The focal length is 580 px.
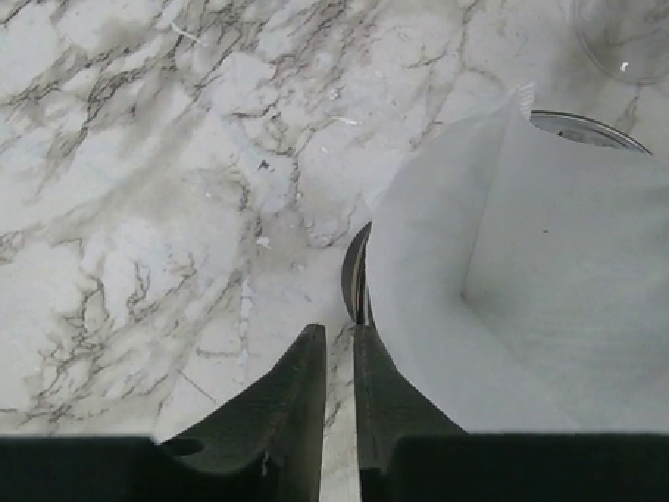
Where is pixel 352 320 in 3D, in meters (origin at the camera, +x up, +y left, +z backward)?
(-0.043, -0.011, -0.360)

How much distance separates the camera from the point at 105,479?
0.04 meters

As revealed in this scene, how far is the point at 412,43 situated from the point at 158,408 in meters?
0.28

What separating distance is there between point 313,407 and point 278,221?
0.24 metres

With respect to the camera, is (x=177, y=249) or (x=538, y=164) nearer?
(x=538, y=164)

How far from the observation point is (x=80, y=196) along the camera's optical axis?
354 mm

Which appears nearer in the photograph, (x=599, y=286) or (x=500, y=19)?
(x=599, y=286)

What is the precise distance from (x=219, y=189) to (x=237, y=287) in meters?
0.06

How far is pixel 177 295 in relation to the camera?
35.5 cm

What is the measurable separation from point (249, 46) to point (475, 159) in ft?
0.80

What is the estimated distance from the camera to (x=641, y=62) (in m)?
0.38

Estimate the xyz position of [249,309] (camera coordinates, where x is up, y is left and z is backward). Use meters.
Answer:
(-0.036, 0.052, -0.357)

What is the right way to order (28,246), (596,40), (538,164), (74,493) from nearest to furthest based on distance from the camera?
(74,493)
(538,164)
(28,246)
(596,40)

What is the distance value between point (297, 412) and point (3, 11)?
1.197 feet

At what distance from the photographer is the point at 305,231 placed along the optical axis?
1.181 feet

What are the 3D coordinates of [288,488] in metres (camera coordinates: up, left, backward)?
(-0.035, 0.007, -0.085)

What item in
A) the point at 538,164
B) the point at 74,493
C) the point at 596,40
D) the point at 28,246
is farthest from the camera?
the point at 596,40

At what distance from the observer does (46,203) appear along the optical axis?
0.35m

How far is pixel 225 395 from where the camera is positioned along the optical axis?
35.4 centimetres

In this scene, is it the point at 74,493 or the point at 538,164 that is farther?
the point at 538,164

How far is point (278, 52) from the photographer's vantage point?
0.36m

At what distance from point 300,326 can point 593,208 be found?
22.2 centimetres

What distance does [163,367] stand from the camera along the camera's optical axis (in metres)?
0.35
